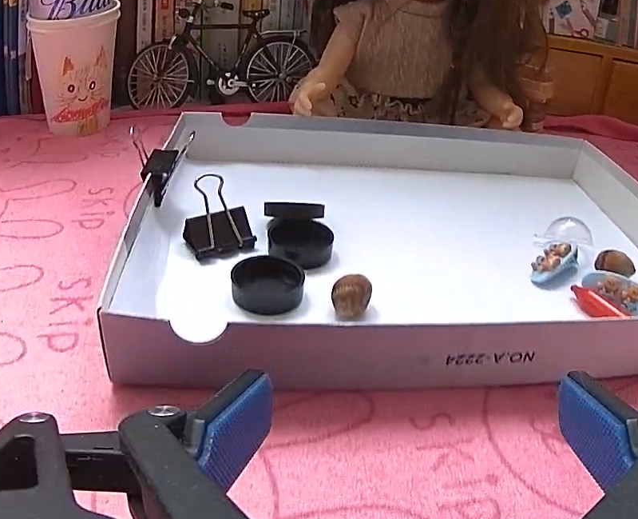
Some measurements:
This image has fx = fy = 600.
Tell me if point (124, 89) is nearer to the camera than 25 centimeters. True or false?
false

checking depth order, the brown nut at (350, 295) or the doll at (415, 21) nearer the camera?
The brown nut, it seems.

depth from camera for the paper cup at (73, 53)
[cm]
Looks like 40 centimeters.

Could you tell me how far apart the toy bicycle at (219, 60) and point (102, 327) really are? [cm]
My estimate is 37 centimeters.

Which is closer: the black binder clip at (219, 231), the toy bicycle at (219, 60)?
The black binder clip is in front.

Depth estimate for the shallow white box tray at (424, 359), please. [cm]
22 centimeters or so.

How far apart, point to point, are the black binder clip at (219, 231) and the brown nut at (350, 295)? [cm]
Roughly 8 centimeters.

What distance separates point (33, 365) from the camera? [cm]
Close to 23 centimeters.

